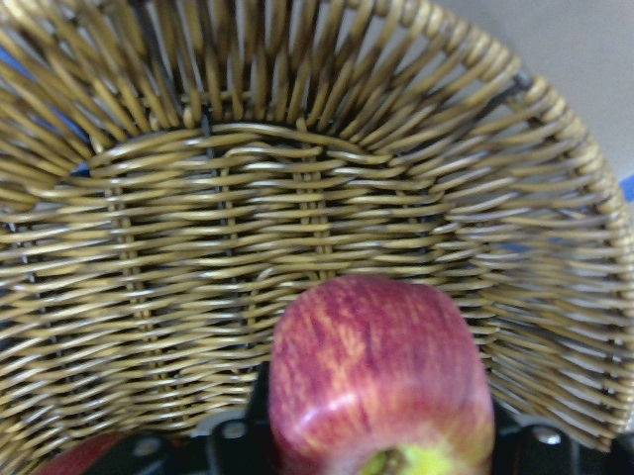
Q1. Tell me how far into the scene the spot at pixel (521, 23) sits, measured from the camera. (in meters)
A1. approx. 0.142 m

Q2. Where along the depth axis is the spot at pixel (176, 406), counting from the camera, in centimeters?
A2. approx. 17.1 cm

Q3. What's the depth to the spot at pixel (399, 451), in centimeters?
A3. approx. 10.8 cm

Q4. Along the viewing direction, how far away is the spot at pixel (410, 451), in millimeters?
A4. approx. 107 mm

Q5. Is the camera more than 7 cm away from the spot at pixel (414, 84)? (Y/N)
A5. Y

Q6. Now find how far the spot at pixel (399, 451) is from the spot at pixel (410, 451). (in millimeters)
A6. approx. 3 mm

